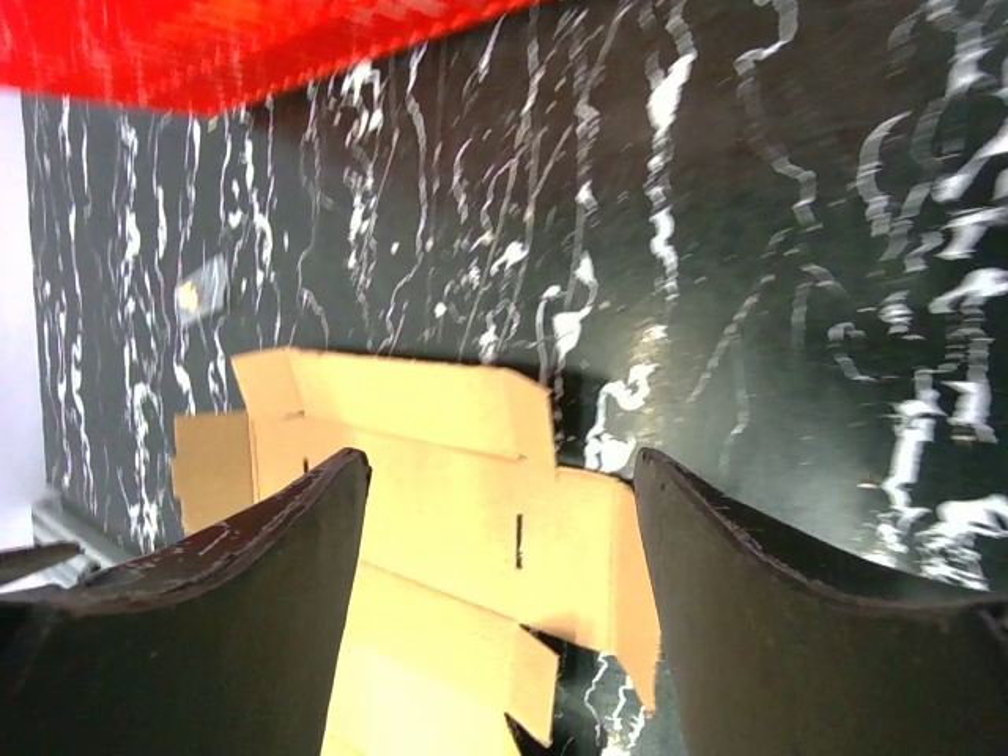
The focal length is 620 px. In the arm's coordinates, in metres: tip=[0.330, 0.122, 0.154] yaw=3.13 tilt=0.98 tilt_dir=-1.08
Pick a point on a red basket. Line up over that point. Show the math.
Red basket: at (194, 55)
Where the gripper would land: (698, 414)
Gap right in the image: about -0.225 m
Gap up in the image: about 0.177 m
Image right, in the arm's axes = (cos(yaw), sin(yaw)) = (cos(3.13), sin(3.13)) = (-1.000, 0.012)
Image up, in the arm's axes = (-sin(yaw), cos(yaw)) = (-0.012, -1.000)
Move = gap right * image right + gap up * image up = -0.225 * (-1.000, 0.012) + 0.177 * (-0.012, -1.000) = (0.223, -0.180) m
New position = tip + move = (0.330, 0.122) + (0.223, -0.180) = (0.553, -0.058) m
Distance to move = sqrt(0.223^2 + (-0.180)^2) = 0.287 m
Already lined up (within 0.02 m)? 0.287 >= 0.02, so no
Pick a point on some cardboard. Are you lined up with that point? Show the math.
Cardboard: at (478, 518)
Where the gripper would land: (698, 414)
Gap right in the image: about -0.121 m
Gap up in the image: about -0.063 m
Image right, in the arm's axes = (cos(yaw), sin(yaw)) = (cos(3.13), sin(3.13)) = (-1.000, 0.012)
Image up, in the arm's axes = (-sin(yaw), cos(yaw)) = (-0.012, -1.000)
Move = gap right * image right + gap up * image up = -0.121 * (-1.000, 0.012) + (-0.063) * (-0.012, -1.000) = (0.122, 0.062) m
New position = tip + move = (0.330, 0.122) + (0.122, 0.062) = (0.452, 0.184) m
Distance to move = sqrt(0.122^2 + 0.062^2) = 0.137 m
Lined up (within 0.02 m)? 0.137 >= 0.02, so no
